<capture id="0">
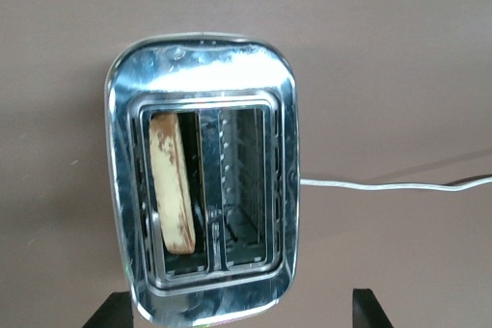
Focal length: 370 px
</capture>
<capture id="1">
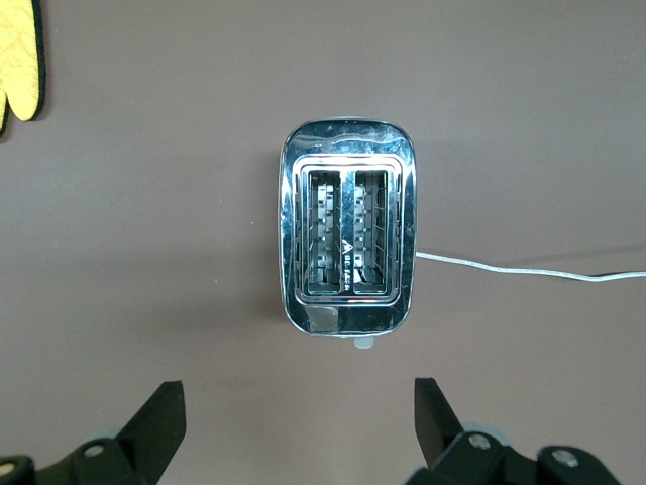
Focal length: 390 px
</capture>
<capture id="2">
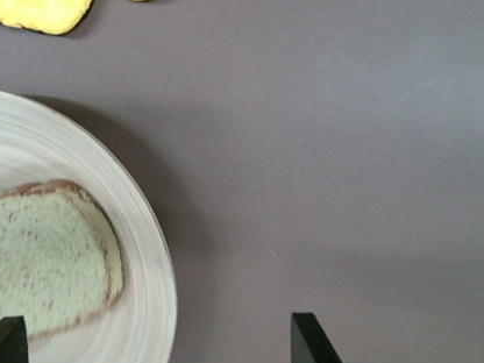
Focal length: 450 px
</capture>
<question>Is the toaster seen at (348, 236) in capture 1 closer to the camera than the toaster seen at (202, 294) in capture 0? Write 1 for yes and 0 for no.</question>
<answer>0</answer>
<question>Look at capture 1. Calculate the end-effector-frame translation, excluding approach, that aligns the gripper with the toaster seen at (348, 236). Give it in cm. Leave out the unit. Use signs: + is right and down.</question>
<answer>[3.9, -3.6]</answer>
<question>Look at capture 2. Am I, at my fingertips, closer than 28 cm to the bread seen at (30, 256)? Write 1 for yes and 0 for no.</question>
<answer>1</answer>
